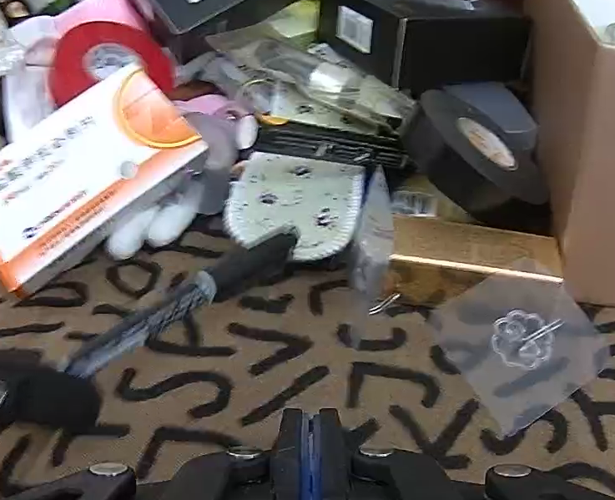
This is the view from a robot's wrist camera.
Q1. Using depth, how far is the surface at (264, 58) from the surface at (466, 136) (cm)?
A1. about 13.6 cm

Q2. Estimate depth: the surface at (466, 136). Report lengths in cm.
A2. about 27.8 cm

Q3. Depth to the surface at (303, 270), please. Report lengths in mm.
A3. about 279 mm

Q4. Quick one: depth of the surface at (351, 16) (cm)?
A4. about 36.8 cm

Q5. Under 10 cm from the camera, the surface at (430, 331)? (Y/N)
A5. N

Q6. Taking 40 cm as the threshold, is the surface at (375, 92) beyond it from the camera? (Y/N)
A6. N

